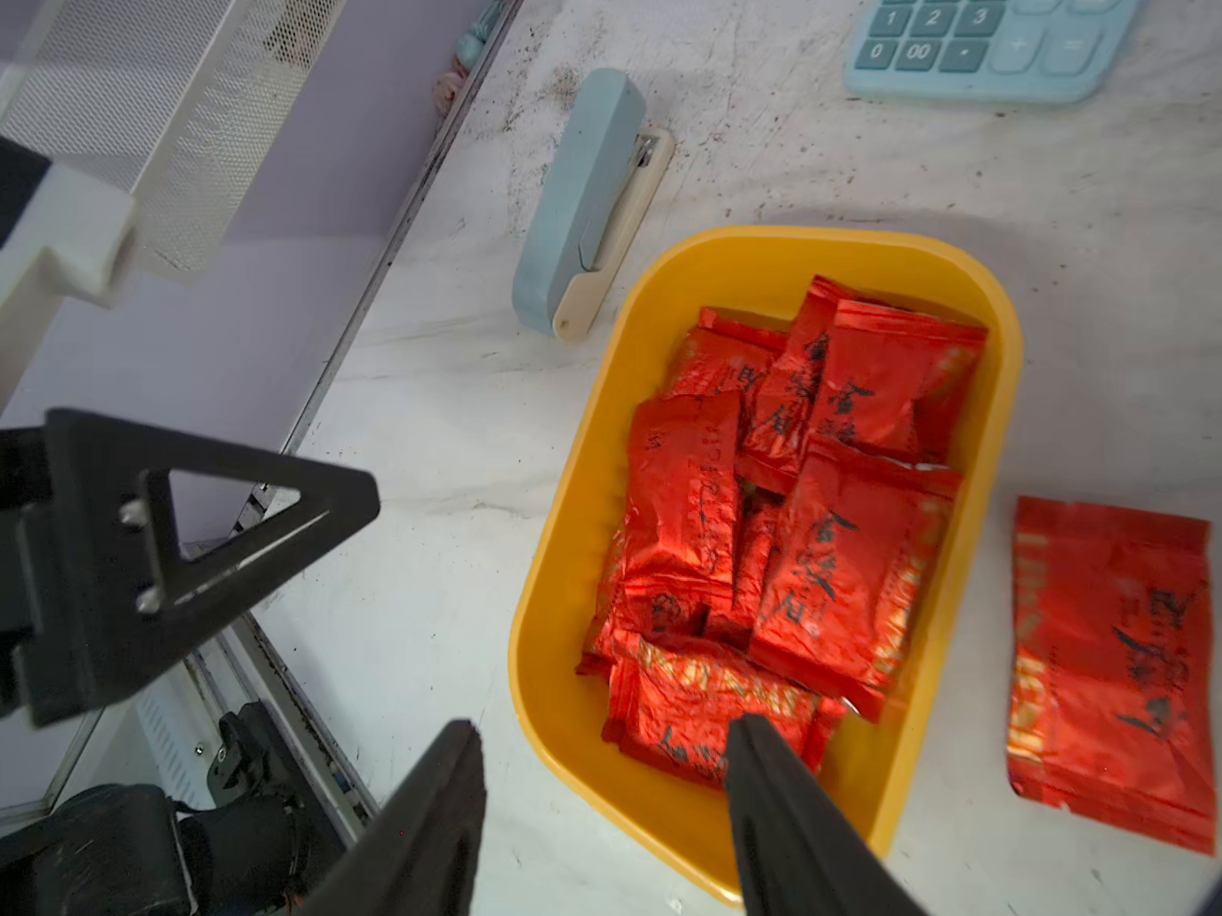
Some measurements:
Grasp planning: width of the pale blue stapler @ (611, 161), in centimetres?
6.7 centimetres

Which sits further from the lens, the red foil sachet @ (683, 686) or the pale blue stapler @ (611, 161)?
The pale blue stapler

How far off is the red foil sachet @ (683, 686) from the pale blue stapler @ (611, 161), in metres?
0.275 metres

